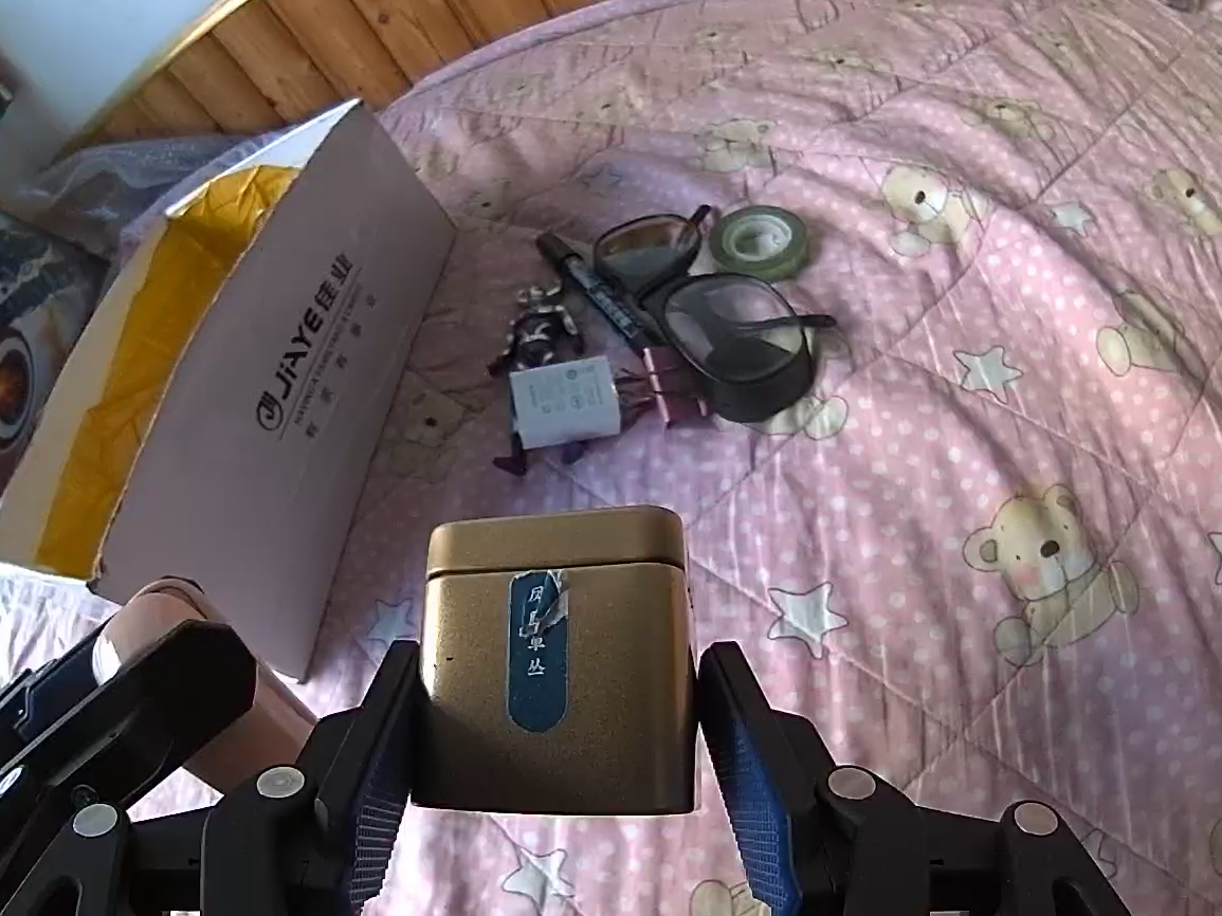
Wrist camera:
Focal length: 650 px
1. The tin at 555,645 — how wide is it in reality? A rough figure will do.
roughly 4 cm
